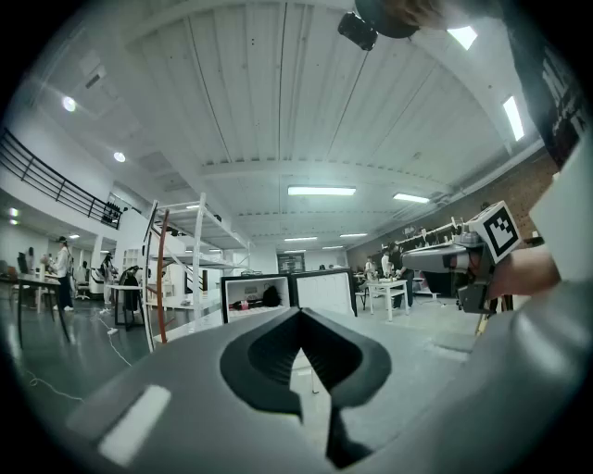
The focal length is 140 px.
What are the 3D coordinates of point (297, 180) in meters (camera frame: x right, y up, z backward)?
(0.021, 1.078, -2.515)

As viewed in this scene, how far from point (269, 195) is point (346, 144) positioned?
1844 millimetres

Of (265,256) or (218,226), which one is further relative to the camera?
(265,256)

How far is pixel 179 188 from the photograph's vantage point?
9.220ft

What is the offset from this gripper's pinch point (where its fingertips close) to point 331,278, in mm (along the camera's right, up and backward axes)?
(214, -205, -755)

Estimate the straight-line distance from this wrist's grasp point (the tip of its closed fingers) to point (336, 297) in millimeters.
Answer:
834

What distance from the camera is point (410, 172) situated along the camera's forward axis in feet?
7.351

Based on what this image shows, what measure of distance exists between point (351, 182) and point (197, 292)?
9.731ft

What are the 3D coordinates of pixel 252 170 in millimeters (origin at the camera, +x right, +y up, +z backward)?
(-651, 994, -1890)

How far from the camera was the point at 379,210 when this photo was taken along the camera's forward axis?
13.181 feet

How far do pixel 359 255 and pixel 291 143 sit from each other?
16.807 feet

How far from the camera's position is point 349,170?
7.007ft

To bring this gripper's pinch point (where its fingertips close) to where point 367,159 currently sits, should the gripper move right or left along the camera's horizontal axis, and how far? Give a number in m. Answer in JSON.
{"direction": "right", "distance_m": 1.165}

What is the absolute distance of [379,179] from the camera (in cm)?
222.4

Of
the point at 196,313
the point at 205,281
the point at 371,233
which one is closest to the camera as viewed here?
the point at 196,313

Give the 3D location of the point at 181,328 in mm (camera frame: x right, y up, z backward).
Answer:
(-1297, -1014, -1135)

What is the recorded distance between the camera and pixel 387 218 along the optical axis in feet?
14.436

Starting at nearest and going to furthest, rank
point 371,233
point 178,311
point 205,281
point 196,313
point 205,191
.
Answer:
point 196,313
point 205,191
point 178,311
point 205,281
point 371,233

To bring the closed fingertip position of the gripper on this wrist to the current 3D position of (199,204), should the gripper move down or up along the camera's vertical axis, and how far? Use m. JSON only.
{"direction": "up", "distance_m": 0.361}

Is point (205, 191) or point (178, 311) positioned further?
point (178, 311)

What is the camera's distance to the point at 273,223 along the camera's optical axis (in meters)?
4.437

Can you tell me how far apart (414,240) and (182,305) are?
535.1 cm

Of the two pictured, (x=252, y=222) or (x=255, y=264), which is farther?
(x=255, y=264)

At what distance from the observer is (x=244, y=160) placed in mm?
1899

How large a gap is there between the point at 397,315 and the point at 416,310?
503mm

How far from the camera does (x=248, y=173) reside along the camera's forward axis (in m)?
1.920

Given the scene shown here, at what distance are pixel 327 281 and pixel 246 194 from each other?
2.622 m
